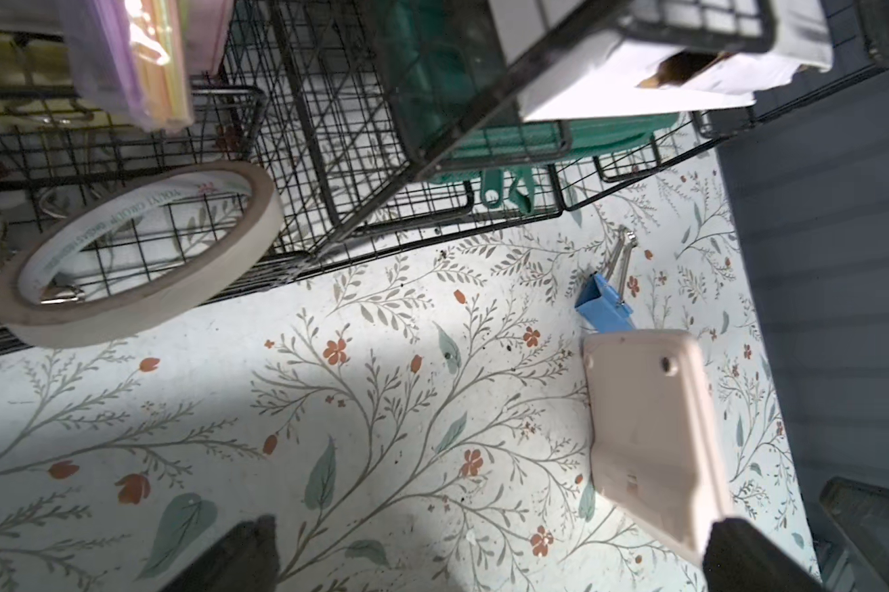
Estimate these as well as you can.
> What vertical jog, in the gripper's frame, puts the fingertips in line with the storage box at (533, 7)?
95 millimeters up
> Camera view: the storage box at (533, 7) left or right of the gripper?
right
